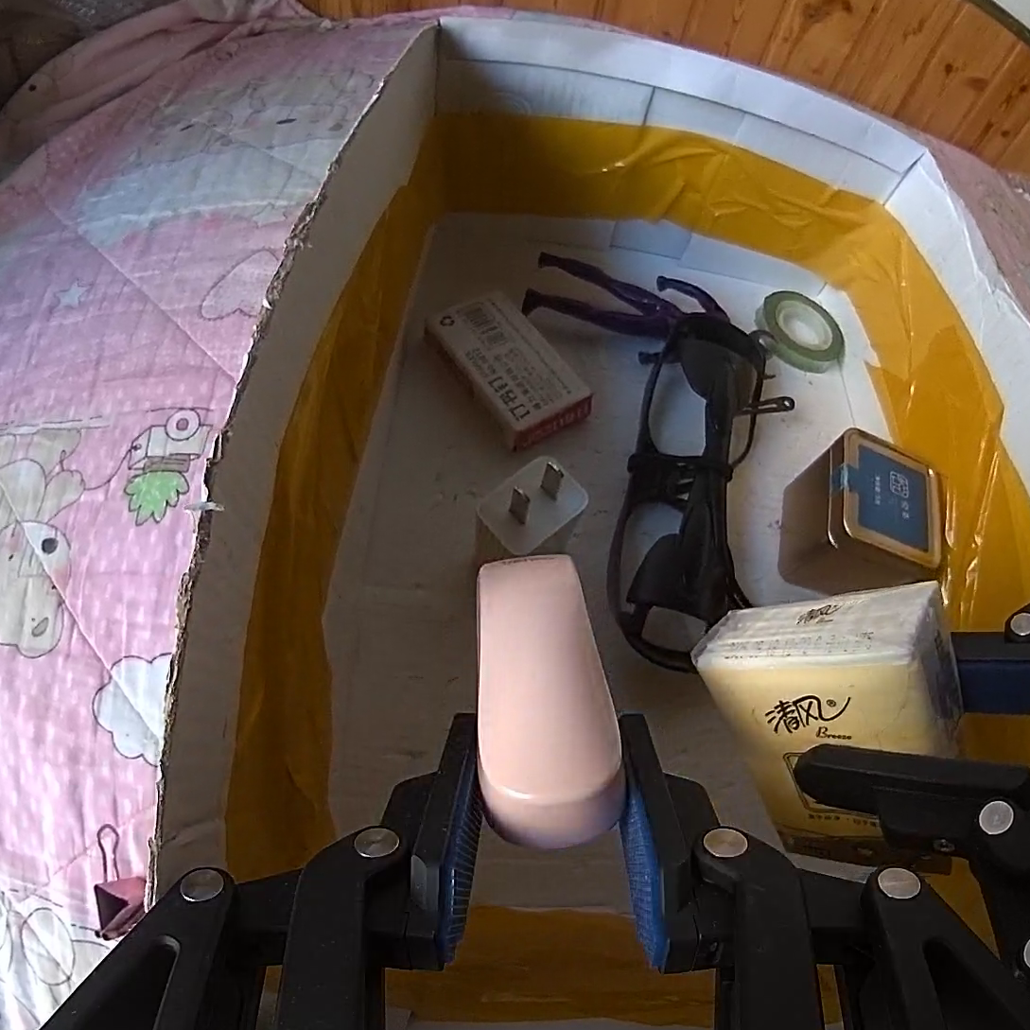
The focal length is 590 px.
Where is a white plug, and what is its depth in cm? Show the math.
Pixel: (534, 512)
Edges: (477, 513), (589, 499)
Apparent size = √((589 − 477)² + (513 − 499)²) = 113 px
Real size ≈ 3.4 cm
Distance = focal length × real size / apparent size = 590 × 3.4 / 113 = 17.8 cm
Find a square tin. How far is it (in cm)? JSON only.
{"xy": [865, 521], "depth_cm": 17.9}
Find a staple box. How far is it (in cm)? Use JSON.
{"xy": [511, 370], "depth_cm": 21.6}
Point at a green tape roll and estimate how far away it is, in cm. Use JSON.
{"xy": [801, 322], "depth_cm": 25.9}
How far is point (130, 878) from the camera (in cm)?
15.4
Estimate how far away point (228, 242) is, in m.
0.24
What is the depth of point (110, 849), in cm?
15.6
